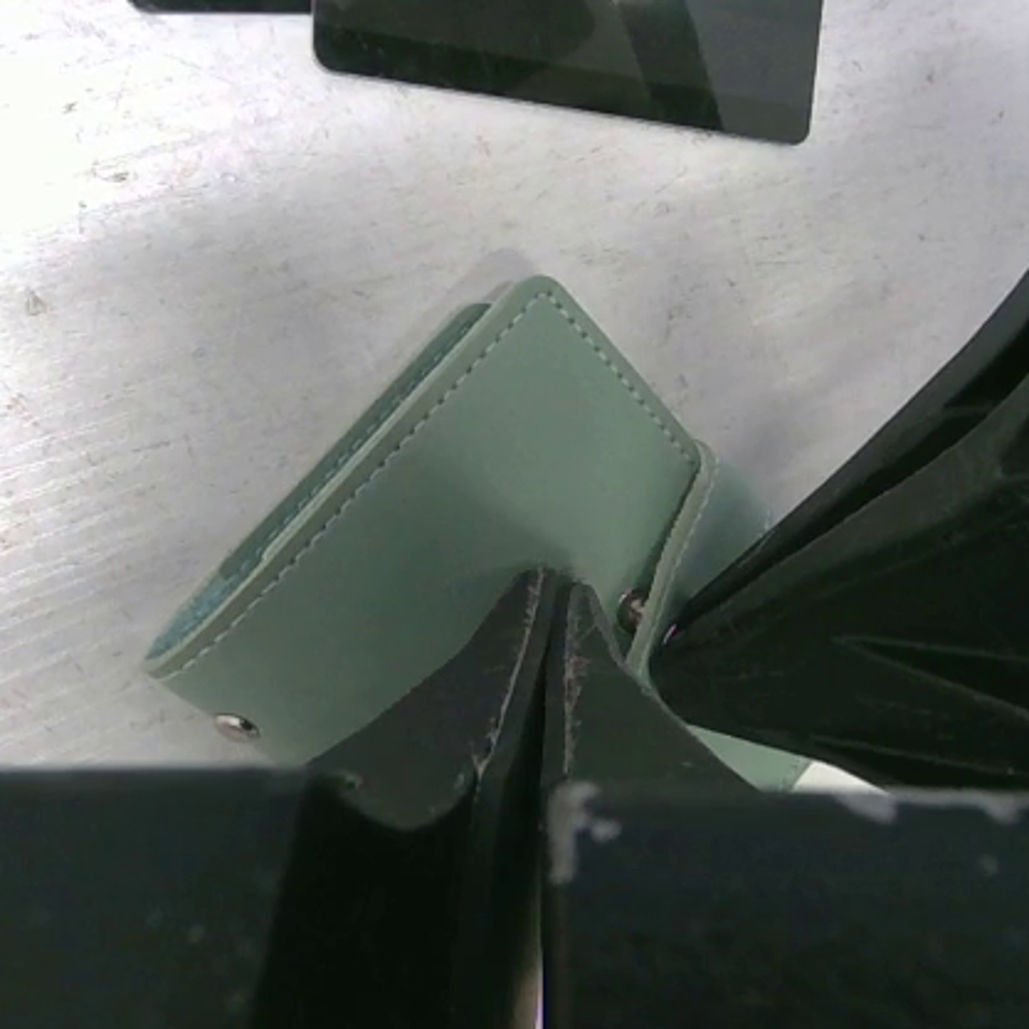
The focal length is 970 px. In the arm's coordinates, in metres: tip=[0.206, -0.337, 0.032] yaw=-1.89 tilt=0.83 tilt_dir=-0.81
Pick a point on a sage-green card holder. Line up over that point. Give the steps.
Sage-green card holder: pixel (519, 452)
Spot straight below the gripper: (512, 574)
Error right in the image ≈ -0.004 m
Error up in the image ≈ 0.023 m
Image right, in the arm's axes = (cos(yaw), sin(yaw)) = (cos(-1.89), sin(-1.89)) = (-0.314, -0.949)
Image up, in the arm's axes = (-sin(yaw), cos(yaw)) = (0.949, -0.314)
Move = error right * image right + error up * image up = -0.004 * (-0.314, -0.949) + 0.023 * (0.949, -0.314) = (0.023, -0.003) m
New position = tip + move = (0.206, -0.337) + (0.023, -0.003) = (0.229, -0.340) m
Distance to move = sqrt(0.023^2 + (-0.003)^2) = 0.023 m
Already lined up (within 0.02 m)? 0.023 >= 0.02, so no
